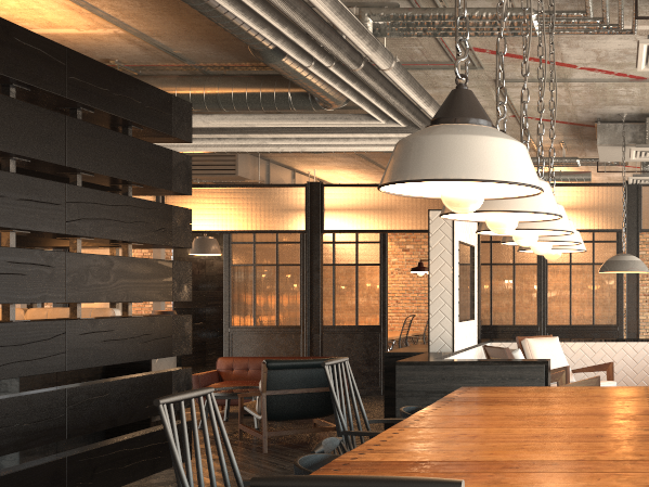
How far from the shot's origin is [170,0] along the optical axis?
6.05 meters

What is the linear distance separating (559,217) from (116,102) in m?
4.25

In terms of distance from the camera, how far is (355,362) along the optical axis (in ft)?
41.5

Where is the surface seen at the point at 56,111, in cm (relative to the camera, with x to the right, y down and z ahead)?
(-152, -78, 631)

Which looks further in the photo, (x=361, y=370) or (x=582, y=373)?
(x=361, y=370)

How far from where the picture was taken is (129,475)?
6.37 meters

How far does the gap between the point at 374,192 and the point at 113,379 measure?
19.0ft

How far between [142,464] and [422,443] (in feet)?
11.8

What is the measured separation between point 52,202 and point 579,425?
339cm

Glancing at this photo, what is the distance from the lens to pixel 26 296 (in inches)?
216

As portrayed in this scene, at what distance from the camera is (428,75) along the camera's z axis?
744cm

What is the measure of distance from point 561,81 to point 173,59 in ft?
9.61

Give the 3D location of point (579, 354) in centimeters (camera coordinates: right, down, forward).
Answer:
(281, 125, 998)

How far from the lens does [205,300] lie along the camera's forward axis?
1874 cm

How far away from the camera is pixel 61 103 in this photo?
6058 millimetres

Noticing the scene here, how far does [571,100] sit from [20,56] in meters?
4.42

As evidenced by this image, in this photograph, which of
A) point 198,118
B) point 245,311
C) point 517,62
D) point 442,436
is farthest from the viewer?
point 245,311

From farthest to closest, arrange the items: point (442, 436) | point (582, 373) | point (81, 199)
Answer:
point (582, 373) → point (81, 199) → point (442, 436)

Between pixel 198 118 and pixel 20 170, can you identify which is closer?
pixel 20 170

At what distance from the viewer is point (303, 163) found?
1274 cm

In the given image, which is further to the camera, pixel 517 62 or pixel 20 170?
pixel 20 170

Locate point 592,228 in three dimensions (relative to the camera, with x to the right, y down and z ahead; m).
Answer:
(3.18, -0.21, 10.75)

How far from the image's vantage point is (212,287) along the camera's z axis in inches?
750
